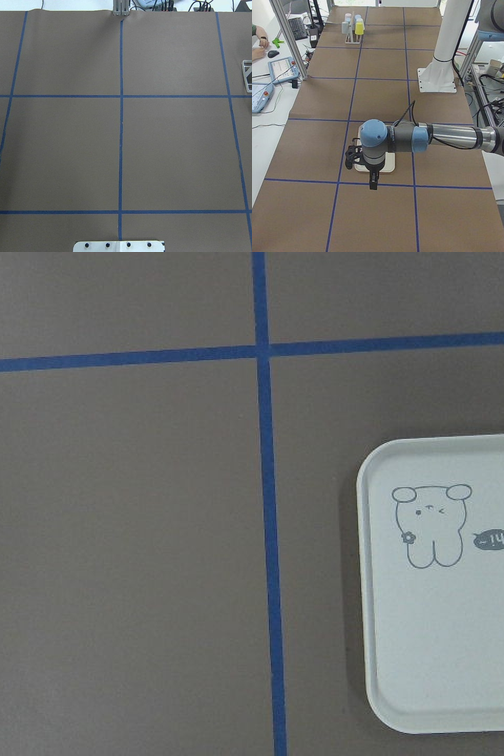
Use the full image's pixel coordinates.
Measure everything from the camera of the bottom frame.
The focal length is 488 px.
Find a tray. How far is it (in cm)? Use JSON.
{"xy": [448, 662], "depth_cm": 36.8}
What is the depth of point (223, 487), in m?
0.376
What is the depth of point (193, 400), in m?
0.376
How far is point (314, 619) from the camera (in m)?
0.374
